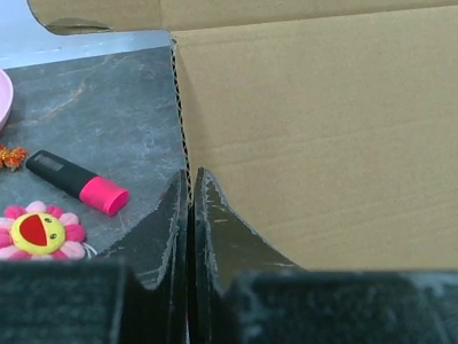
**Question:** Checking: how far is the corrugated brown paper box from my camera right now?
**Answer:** 176 mm.

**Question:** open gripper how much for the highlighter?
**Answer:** 24 mm.

